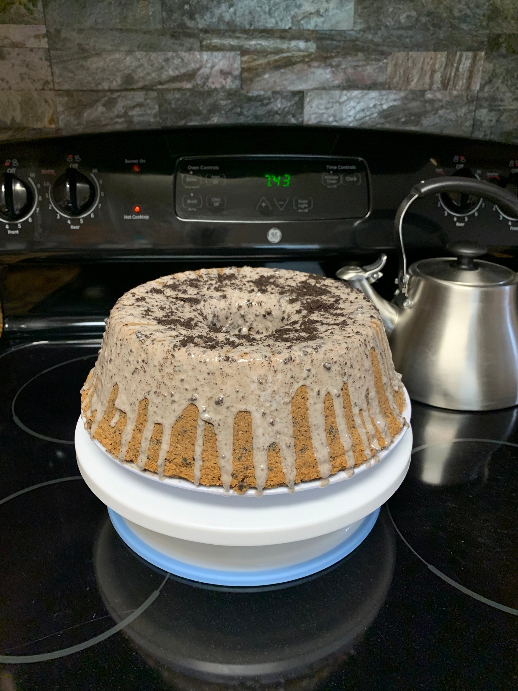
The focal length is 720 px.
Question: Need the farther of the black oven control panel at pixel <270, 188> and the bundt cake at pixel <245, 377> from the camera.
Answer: black oven control panel

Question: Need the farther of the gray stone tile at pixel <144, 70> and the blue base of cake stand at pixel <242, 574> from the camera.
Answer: gray stone tile

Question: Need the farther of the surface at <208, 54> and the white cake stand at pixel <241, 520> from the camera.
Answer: surface at <208, 54>

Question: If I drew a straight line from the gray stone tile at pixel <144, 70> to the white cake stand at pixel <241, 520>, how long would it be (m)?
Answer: 0.596

